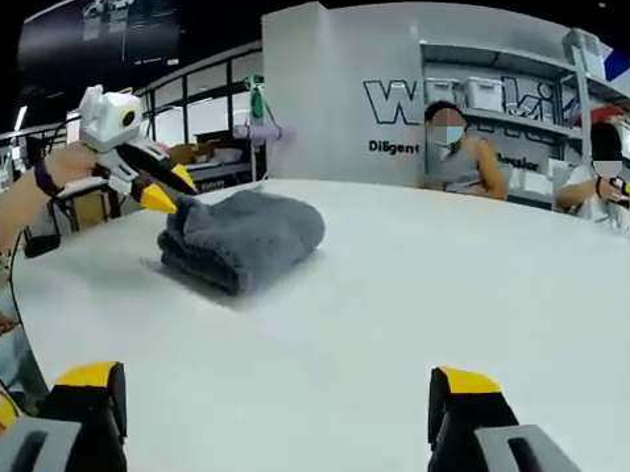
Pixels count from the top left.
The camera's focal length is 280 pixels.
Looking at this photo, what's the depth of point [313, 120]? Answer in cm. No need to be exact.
approx. 264 centimetres
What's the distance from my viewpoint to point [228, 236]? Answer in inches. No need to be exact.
approx. 13 inches
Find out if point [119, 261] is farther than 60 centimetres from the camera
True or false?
false
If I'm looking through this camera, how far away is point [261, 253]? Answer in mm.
approx. 329 millimetres
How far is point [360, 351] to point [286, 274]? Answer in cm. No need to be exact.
approx. 17 centimetres
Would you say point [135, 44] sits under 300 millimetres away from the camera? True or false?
false
